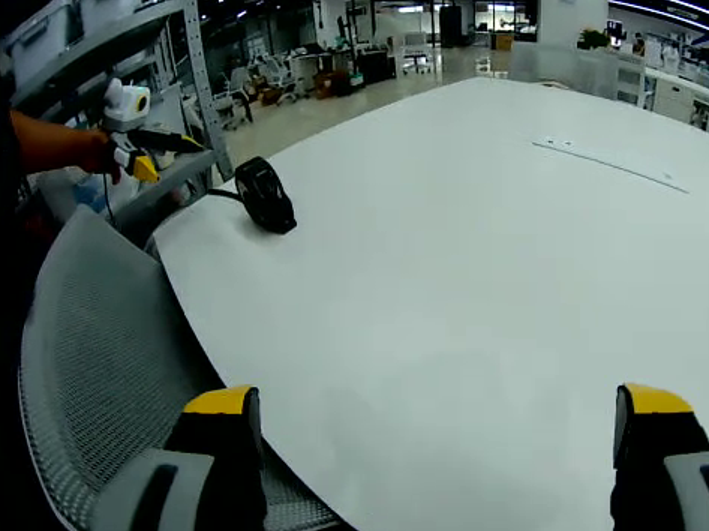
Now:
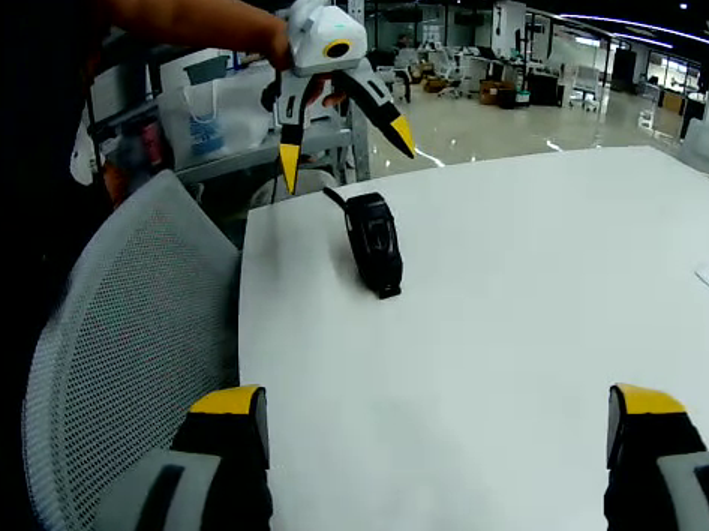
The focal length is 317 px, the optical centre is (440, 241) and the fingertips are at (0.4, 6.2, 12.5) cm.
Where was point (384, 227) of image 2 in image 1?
[269, 174]
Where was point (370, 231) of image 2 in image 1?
[260, 180]
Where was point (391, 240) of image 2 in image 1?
[278, 185]
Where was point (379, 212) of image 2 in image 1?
[263, 166]
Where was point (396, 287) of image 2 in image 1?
[292, 220]
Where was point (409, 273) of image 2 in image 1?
[299, 213]
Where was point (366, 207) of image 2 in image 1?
[252, 167]
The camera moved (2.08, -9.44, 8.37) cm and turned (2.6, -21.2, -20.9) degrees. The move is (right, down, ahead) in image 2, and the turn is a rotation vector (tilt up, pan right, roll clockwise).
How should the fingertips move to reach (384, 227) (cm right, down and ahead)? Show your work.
Same point in image 1: (269, 174)
Lens distortion: too large to triangulate
Depth ≈ 31.3 cm
Right of the camera = (x - centre x) · depth / focal length = (384 - 440) · 31.3 / 317 = -5.5 cm
Down from the camera = (y - centre y) · depth / focal length = (227 - 241) · 31.3 / 317 = -1.4 cm
From the fingertips = (right, down, depth) - fingertips = (-5.5, -1.4, 31.3) - (0.4, 6.2, 12.5) = (-5.9, -7.6, 18.8) cm
If I closed now, would that point be between the fingertips? no
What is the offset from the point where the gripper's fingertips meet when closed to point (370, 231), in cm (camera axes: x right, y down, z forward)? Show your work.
Same point in image 1: (260, 180)
Lens distortion: too large to triangulate
Depth ≈ 30.9 cm
Right of the camera = (x - centre x) · depth / focal length = (370 - 440) · 30.9 / 317 = -6.8 cm
Down from the camera = (y - centre y) · depth / focal length = (231 - 241) · 30.9 / 317 = -1.0 cm
From the fingertips = (right, down, depth) - fingertips = (-6.8, -1.0, 30.9) - (0.4, 6.2, 12.5) = (-7.2, -7.2, 18.4) cm
If I closed now, would that point be between the fingertips? no
